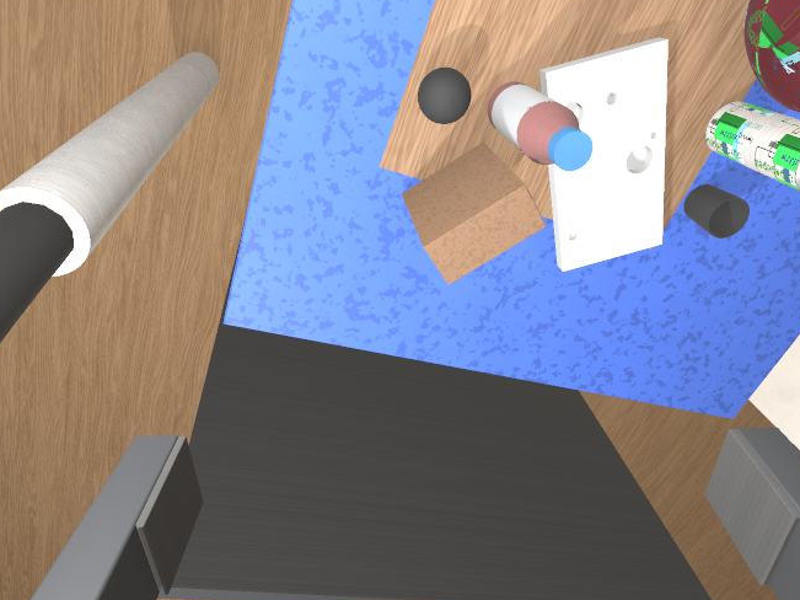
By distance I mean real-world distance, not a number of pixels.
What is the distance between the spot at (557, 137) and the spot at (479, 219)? Approx. 3 inches.
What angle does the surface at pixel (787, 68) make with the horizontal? Approx. 56°.
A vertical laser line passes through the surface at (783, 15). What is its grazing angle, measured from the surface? Approx. 90°.
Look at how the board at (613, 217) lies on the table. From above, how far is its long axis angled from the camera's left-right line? Approx. 77°.
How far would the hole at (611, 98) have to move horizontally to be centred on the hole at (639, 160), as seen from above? Approx. 3 inches.
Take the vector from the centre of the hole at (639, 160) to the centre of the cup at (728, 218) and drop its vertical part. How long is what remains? Approx. 4 inches.
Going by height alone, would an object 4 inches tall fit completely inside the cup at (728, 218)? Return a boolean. False
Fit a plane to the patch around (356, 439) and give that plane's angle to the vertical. Approx. 0°.
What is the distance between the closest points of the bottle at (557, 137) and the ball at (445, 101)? Approx. 1 inch.
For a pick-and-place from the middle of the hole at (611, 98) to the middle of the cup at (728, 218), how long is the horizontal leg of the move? Approx. 7 inches.
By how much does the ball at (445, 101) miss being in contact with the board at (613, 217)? Approx. 3 inches.
